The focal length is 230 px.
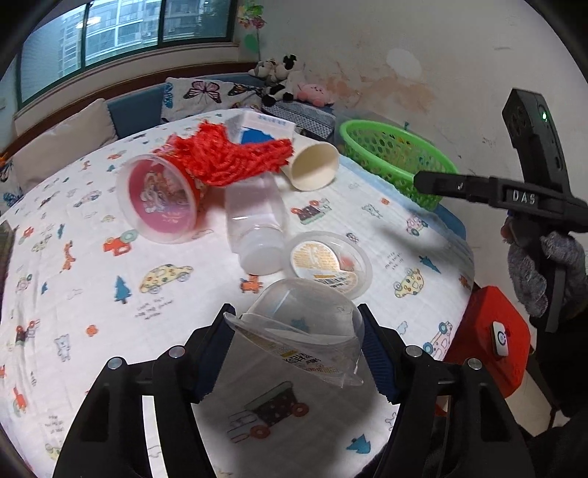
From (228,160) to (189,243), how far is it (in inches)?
3.57

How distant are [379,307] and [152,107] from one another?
132.0 centimetres

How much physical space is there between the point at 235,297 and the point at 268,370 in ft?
0.212

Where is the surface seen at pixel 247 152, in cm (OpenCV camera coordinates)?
(-3.9, -8.4, 17.9)

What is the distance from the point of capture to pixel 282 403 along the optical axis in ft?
0.412

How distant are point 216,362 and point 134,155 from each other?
430mm

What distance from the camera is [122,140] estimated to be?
0.380m

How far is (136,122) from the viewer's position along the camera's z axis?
2.720ft

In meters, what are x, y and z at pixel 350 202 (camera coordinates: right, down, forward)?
(0.075, -0.062, 0.284)

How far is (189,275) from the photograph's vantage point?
18.2cm

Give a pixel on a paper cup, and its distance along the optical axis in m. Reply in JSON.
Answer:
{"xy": [314, 166], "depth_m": 0.279}

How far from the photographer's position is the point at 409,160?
488 mm

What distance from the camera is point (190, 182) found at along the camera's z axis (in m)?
0.171

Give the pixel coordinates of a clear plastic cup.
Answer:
[301,327]

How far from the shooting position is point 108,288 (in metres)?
0.156

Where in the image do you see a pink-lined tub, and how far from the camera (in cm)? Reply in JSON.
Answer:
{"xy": [162, 199], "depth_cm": 22.7}

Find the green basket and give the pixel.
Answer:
(393, 162)

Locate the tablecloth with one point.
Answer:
(74, 279)

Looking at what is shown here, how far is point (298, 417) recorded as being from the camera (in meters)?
0.120

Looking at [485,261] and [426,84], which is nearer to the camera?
[426,84]

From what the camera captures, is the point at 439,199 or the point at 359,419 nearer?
the point at 359,419

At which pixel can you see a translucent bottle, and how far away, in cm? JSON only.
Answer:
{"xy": [257, 228], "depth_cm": 17.4}

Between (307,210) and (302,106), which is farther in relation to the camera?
(302,106)
